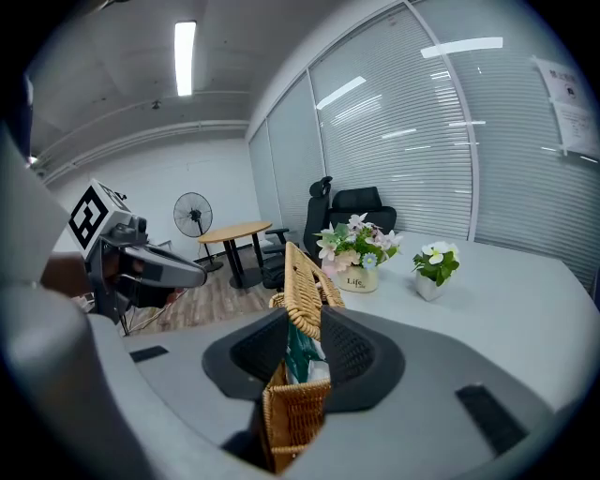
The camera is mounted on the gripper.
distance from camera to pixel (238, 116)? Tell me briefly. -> 2.31 meters or so.
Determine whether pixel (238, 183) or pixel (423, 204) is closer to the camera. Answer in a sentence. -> The closer one is pixel (423, 204).
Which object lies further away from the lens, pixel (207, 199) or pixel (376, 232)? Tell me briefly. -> pixel (207, 199)
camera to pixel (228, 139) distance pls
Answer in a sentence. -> I'd say 2.52 meters.
